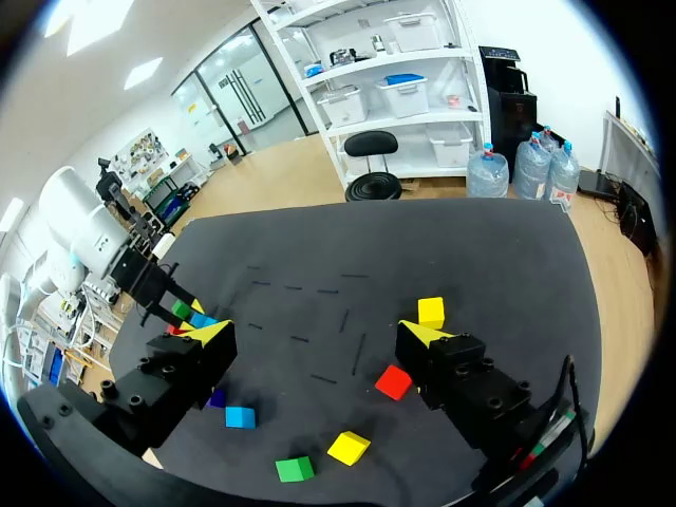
Is the surface at (270, 78) nearer the camera than the surface at (289, 322) is? True or false?
false
I'm wondering how far the surface at (475, 203) is from the surface at (198, 96). Use inches.
approximately 191.6 in
Check whether the surface at (228, 379) lies at a greater depth than the surface at (198, 96). True or false?
false
Does the surface at (404, 168) lie beyond 90 in of the camera? True or false?
false
Which one is farther, camera-wise: the surface at (475, 203) or the surface at (369, 344)?
the surface at (475, 203)
What's the distance between the surface at (404, 168) and the surface at (270, 78) (inches)?
approximately 107.6 in
